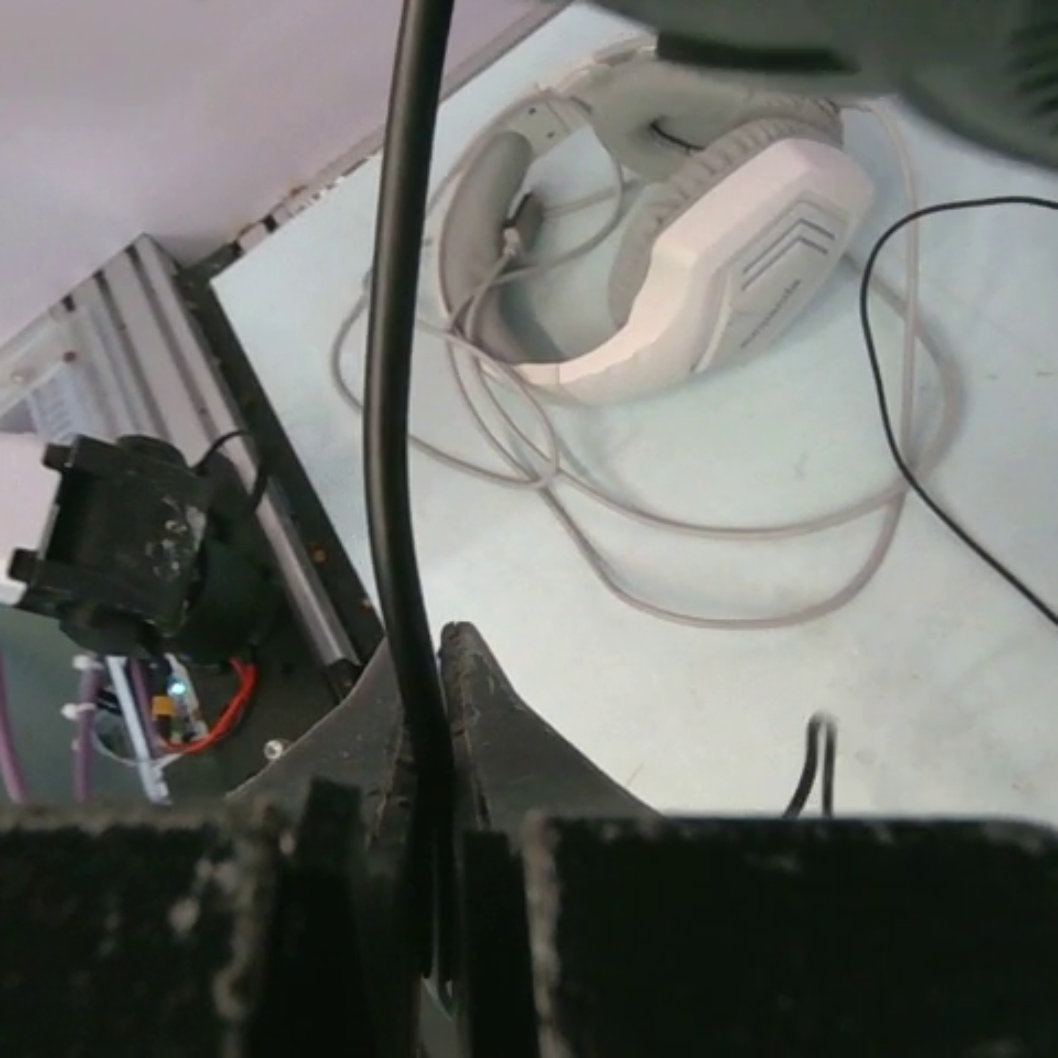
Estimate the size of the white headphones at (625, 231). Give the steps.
Real size ≈ 18.8 cm
Opposite edges: (467, 315), (839, 119)
Size in pixels = √((839 - 467)² + (315 - 119)²) = 420 px
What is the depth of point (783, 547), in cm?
41.4
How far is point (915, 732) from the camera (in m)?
0.368
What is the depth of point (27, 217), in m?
0.627
